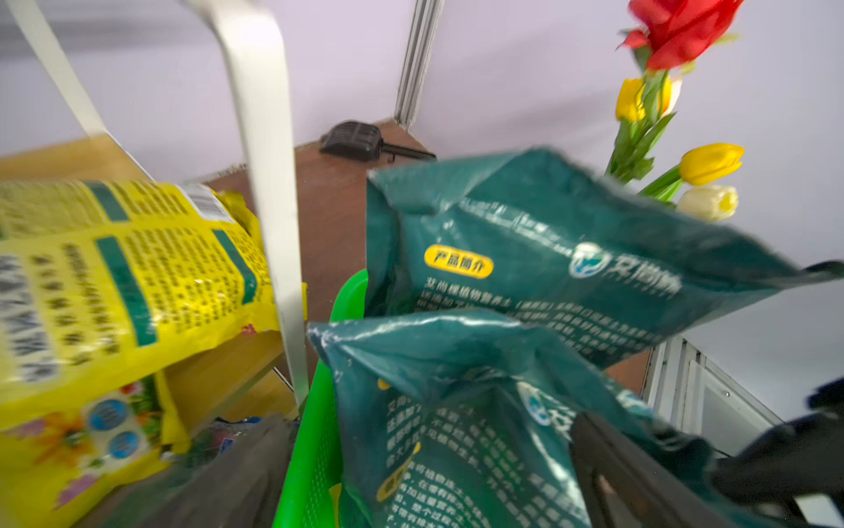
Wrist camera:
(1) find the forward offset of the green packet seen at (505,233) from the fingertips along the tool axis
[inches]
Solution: 1.8 inches.
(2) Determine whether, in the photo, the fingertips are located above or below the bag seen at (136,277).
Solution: Below.
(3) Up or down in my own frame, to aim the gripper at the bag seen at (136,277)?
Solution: Up.
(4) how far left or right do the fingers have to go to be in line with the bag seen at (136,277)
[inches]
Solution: Left by 4.4 inches.
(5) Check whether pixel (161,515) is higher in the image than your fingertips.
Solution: No.
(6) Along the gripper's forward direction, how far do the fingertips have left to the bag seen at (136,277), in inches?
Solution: 1.5 inches.
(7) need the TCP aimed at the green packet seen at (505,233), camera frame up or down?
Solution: Up.
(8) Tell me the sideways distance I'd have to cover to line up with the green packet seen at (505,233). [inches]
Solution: Right by 1.2 inches.
